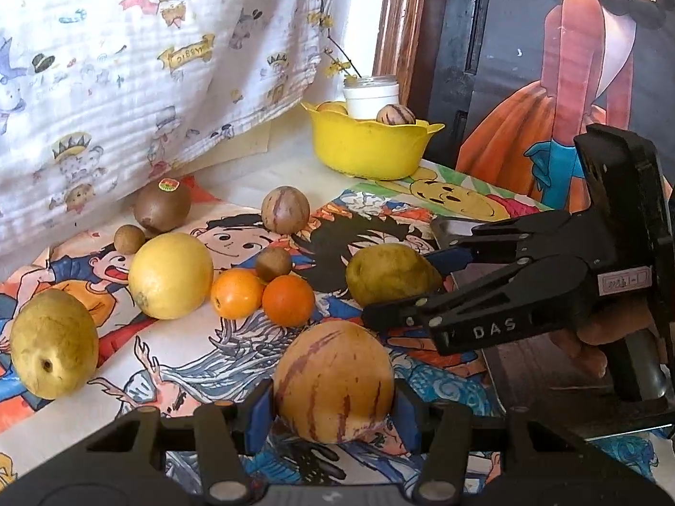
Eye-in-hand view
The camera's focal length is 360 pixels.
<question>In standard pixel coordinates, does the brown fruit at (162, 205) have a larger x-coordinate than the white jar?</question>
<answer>no</answer>
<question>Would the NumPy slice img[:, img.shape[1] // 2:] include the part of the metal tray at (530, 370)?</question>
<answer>yes</answer>
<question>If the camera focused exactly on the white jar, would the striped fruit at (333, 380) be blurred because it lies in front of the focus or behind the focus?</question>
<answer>in front of the focus</answer>
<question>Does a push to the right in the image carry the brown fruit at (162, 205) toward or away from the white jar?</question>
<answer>toward</answer>
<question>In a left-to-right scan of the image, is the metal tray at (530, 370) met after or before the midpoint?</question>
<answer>after</answer>
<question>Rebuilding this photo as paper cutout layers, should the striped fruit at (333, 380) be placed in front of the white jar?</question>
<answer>yes</answer>
